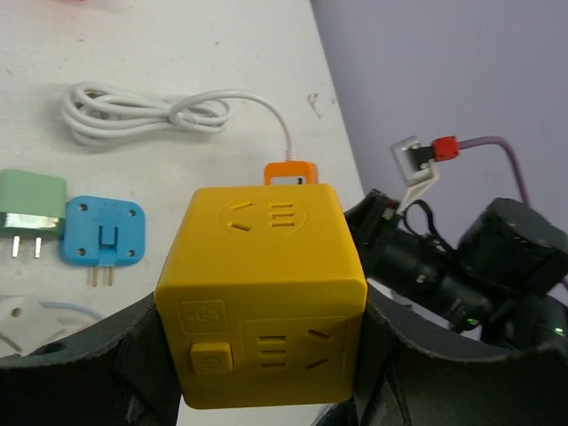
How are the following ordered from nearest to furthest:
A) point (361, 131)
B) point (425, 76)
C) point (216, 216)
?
1. point (216, 216)
2. point (425, 76)
3. point (361, 131)

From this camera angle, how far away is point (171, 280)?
3.56 inches

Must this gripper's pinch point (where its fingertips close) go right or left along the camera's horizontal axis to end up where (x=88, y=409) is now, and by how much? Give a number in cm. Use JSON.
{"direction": "left", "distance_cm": 2.9}

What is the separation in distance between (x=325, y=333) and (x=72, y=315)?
0.251 metres

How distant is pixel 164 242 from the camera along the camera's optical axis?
1.115ft

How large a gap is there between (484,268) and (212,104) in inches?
13.43

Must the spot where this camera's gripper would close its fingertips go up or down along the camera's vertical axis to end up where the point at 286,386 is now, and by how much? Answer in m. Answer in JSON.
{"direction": "down", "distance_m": 0.029}

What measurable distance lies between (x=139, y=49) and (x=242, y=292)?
0.363 meters

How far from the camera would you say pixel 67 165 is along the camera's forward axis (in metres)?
0.286

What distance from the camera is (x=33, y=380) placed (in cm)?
4.9

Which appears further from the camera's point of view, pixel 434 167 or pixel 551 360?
pixel 434 167

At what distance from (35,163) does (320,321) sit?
0.280 metres

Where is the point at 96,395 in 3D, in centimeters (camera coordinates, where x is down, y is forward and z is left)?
(3.4, 6.5, 3.7)

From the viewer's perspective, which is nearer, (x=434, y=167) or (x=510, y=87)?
(x=434, y=167)

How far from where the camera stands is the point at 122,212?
0.298 meters

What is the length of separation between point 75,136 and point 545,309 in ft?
1.385

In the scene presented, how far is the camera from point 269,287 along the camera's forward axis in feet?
0.296

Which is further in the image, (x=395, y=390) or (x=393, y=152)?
(x=393, y=152)

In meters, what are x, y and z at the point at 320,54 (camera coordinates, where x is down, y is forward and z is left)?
(-0.308, 0.657, -0.059)

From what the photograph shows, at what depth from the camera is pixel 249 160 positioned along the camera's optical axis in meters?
0.453

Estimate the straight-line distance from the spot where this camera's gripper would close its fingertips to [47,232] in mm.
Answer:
194

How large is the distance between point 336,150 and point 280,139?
15.4cm

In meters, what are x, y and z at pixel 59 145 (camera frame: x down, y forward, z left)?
(-0.058, 0.284, 0.191)

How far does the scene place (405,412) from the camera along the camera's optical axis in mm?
70

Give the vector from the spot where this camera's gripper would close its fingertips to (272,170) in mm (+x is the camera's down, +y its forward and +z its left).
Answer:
(-67, 183, 9)

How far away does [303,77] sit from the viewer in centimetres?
59.2

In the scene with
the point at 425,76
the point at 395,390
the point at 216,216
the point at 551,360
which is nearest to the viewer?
the point at 551,360
